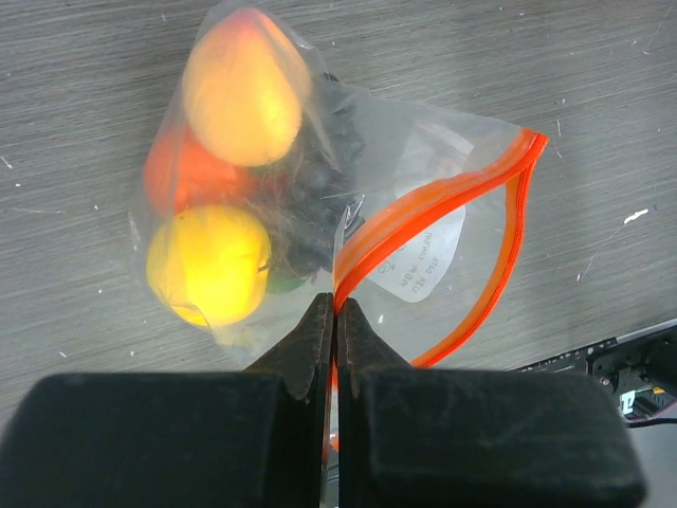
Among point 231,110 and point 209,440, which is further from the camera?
point 231,110

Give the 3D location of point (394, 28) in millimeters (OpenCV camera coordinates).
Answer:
(46, -190, 344)

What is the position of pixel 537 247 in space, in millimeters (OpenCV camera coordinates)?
(213, -9, 442)

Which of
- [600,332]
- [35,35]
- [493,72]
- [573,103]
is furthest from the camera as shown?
[600,332]

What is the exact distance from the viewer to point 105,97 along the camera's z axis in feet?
1.03

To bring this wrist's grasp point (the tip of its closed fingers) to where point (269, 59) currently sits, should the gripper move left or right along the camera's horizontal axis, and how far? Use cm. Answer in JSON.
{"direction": "left", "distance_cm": 3.8}

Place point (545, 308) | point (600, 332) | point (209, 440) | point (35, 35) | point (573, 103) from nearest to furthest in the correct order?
1. point (209, 440)
2. point (35, 35)
3. point (573, 103)
4. point (545, 308)
5. point (600, 332)

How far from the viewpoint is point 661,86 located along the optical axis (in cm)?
41.6

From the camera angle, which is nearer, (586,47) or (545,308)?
(586,47)

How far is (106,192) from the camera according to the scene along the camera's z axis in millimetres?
333

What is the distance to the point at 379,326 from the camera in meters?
0.43

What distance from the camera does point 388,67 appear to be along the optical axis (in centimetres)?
35.2

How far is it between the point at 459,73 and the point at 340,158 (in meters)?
0.13

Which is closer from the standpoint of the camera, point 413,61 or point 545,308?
point 413,61

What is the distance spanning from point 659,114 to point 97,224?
55.2 centimetres

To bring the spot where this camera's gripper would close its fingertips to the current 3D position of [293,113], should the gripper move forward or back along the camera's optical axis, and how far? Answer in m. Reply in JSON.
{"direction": "forward", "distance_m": 0.104}

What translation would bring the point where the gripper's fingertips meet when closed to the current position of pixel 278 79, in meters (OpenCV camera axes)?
(-0.033, -0.121, 0.094)

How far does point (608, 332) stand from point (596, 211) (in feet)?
0.54

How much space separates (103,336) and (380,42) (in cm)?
35.1

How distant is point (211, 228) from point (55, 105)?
0.17 m

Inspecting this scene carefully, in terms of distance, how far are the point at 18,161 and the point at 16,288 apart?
0.10 metres

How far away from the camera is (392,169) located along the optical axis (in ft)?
1.23

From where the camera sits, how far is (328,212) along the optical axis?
0.36m

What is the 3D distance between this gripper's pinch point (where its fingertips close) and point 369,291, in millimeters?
265

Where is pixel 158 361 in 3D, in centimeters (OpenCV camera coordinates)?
(-16.9, 9.9, 38.6)

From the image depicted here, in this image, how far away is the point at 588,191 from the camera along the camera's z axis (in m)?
0.43

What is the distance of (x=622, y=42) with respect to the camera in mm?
393
